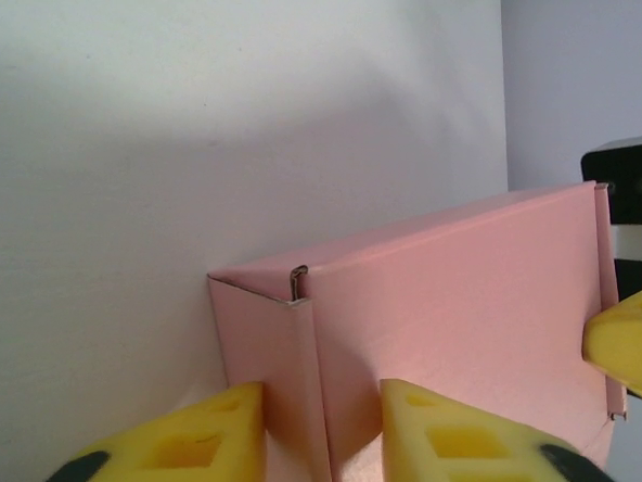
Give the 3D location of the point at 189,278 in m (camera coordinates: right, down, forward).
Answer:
(-0.032, 0.009, 0.102)

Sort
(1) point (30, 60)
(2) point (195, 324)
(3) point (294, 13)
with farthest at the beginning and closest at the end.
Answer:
1. (3) point (294, 13)
2. (2) point (195, 324)
3. (1) point (30, 60)

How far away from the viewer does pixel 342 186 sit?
17.3cm

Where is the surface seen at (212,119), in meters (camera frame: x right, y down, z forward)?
(-0.028, -0.031, 0.110)

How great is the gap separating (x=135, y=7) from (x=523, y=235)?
0.116m

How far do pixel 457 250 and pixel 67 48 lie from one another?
94mm

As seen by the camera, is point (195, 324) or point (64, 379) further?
point (195, 324)

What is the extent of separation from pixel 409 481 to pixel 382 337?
0.031 metres

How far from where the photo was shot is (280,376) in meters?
0.082

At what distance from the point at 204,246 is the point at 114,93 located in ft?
0.131

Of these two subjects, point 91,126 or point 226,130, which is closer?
point 91,126

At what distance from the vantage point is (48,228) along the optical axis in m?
0.073

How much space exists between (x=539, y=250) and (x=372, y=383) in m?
0.077

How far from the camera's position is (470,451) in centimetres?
7.2

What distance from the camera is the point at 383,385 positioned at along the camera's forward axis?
8.6cm

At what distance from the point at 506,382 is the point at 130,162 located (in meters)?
0.116

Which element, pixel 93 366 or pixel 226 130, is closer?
pixel 93 366

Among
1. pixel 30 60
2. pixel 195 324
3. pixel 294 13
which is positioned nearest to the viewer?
pixel 30 60

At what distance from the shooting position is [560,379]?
0.482ft

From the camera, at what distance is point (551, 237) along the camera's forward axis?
5.39 inches

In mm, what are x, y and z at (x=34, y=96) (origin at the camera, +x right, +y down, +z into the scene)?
(-50, -25, 72)

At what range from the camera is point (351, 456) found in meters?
0.085

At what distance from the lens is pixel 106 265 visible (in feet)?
0.273
